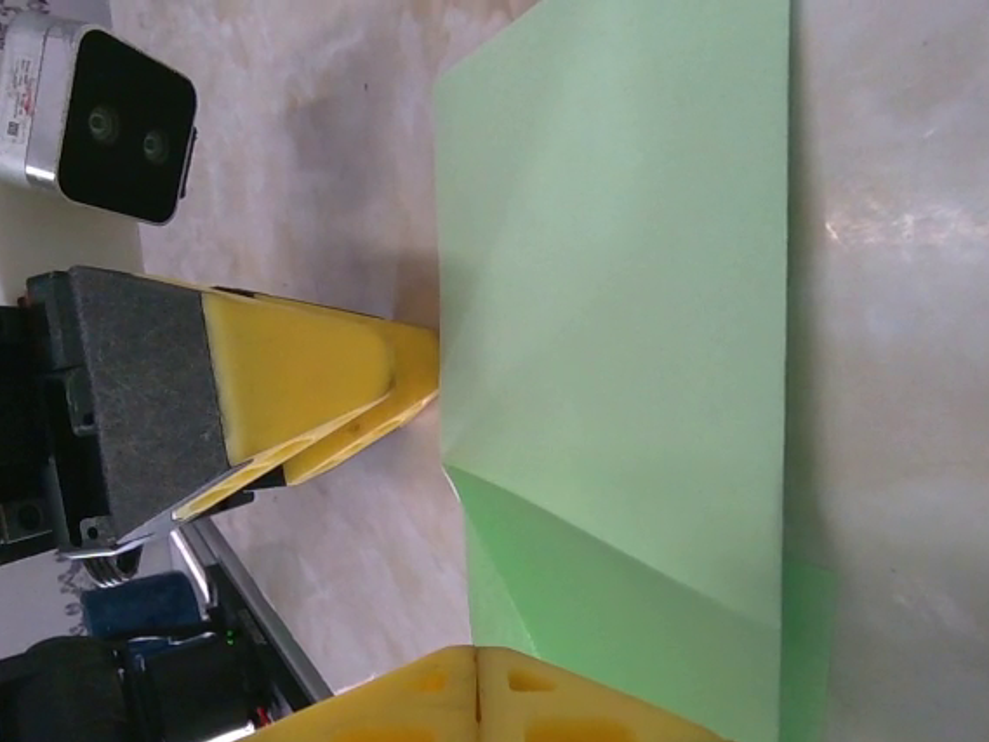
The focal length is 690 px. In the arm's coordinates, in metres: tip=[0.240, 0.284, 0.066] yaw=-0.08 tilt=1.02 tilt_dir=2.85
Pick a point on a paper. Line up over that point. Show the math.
Paper: at (610, 155)
Going straight down, the gripper lands at: (734, 575)
Offset right in the picture ≈ -0.035 m
Offset up in the picture ≈ 0.073 m
Picture right, in the arm's axes = (cos(yaw), sin(yaw)) = (cos(-0.08), sin(-0.08)) = (0.997, -0.080)
Picture up, in the arm's axes = (-sin(yaw), cos(yaw)) = (0.080, 0.997)
Move = offset right × picture right + offset up × picture up = -0.035 × (0.997, -0.080) + 0.073 × (0.080, 0.997) = (-0.029, 0.076) m
Goal = tip + move = (0.240, 0.284) + (-0.029, 0.076) = (0.211, 0.360) m
Distance to move = √((-0.029)² + 0.076²) = 0.081 m
Lined up already (within 0.02 m)? 0.081 ≥ 0.02, so no
